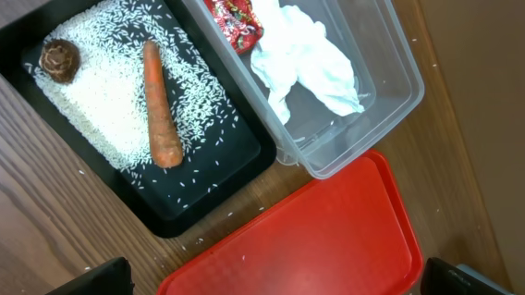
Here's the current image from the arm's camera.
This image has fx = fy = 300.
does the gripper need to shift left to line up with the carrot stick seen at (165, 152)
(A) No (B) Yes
B

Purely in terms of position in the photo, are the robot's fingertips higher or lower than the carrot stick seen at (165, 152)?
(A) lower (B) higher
A

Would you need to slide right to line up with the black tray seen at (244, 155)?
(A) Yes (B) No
B

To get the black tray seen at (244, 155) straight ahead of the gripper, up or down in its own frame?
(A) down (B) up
A

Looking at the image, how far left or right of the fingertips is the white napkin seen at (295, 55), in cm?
2.0 centimeters to the right

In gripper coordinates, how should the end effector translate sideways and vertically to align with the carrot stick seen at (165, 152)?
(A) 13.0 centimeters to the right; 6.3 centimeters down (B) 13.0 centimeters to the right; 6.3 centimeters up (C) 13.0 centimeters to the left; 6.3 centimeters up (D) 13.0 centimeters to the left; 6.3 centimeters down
D

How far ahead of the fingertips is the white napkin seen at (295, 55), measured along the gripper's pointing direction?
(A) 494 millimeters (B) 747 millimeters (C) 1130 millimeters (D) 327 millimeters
D

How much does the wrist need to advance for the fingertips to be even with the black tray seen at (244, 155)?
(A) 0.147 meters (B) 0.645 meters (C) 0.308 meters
C

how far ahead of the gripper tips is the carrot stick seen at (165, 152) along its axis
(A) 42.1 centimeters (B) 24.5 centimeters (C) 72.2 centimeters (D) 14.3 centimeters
B

